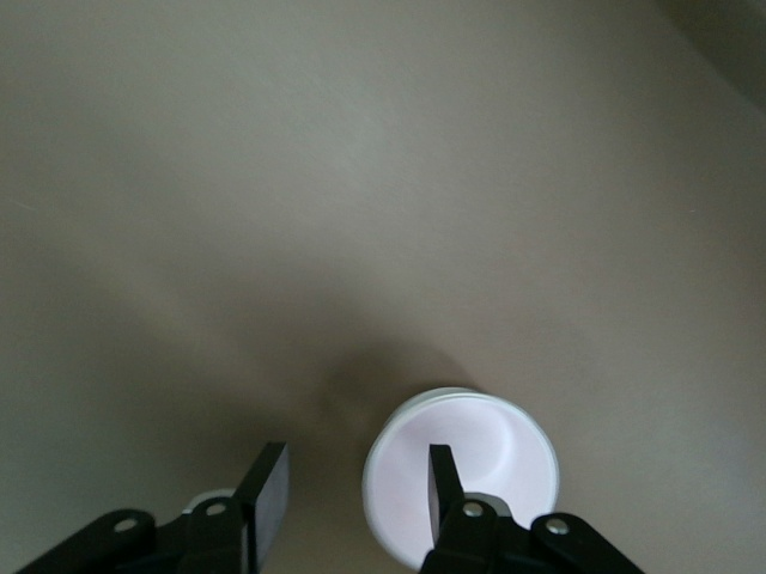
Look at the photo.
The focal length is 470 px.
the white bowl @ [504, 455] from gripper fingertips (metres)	0.185
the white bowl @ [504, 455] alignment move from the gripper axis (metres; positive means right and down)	[0.091, 0.063]
